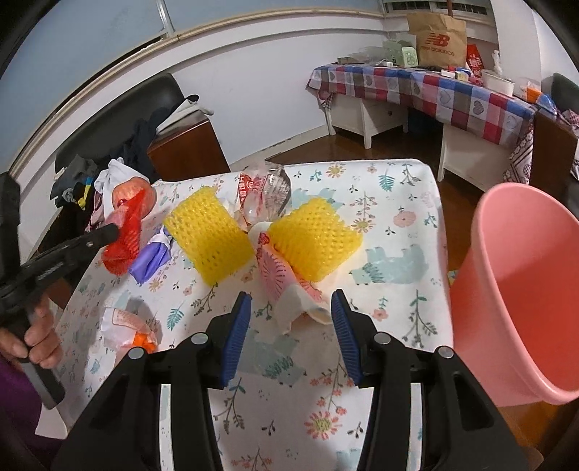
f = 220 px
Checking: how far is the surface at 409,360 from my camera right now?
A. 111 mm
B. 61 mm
B
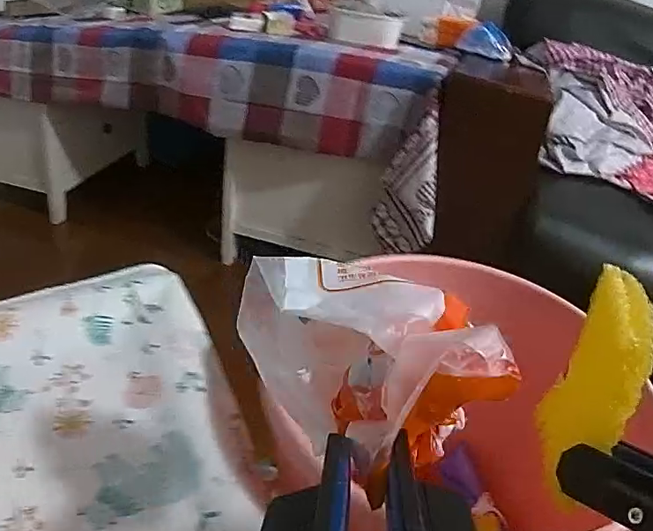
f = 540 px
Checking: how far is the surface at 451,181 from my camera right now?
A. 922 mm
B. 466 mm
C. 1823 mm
A
